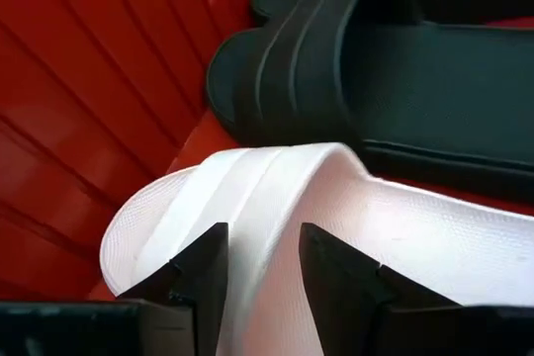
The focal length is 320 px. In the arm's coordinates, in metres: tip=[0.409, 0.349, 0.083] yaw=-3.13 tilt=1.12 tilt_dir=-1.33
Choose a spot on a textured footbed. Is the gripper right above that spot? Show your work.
Textured footbed: pixel (469, 248)
Spot straight below the gripper: (265, 236)
Error right in the picture ≈ 0.067 m
Error up in the picture ≈ 0.004 m
Picture right, in the arm's axes = (cos(yaw), sin(yaw)) = (cos(-3.13), sin(-3.13)) = (-1.000, -0.012)
Picture up, in the arm's axes = (-sin(yaw), cos(yaw)) = (0.012, -1.000)
Move = error right · picture right + error up · picture up = 0.067 · (-1.000, -0.012) + 0.004 · (0.012, -1.000) = (-0.067, -0.005) m
Target = tip + move = (0.409, 0.349) + (-0.067, -0.005) = (0.342, 0.344) m
Length of the move = √((-0.067)² + (-0.005)²) = 0.067 m
Lined up (within 0.02 m)? 0.067 ≥ 0.02, so no
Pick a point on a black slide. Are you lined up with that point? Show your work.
Black slide: pixel (423, 92)
Spot straight below the gripper: (265, 236)
Error right in the picture ≈ 0.080 m
Error up in the picture ≈ 0.085 m
Picture right, in the arm's axes = (cos(yaw), sin(yaw)) = (cos(-3.13), sin(-3.13)) = (-1.000, -0.012)
Picture up, in the arm's axes = (-sin(yaw), cos(yaw)) = (0.012, -1.000)
Move = error right · picture right + error up · picture up = 0.080 · (-1.000, -0.012) + 0.085 · (0.012, -1.000) = (-0.079, -0.086) m
Target = tip + move = (0.409, 0.349) + (-0.079, -0.086) = (0.330, 0.263) m
Length of the move = √((-0.079)² + (-0.086)²) = 0.117 m
Lined up (within 0.02 m)? 0.117 ≥ 0.02, so no
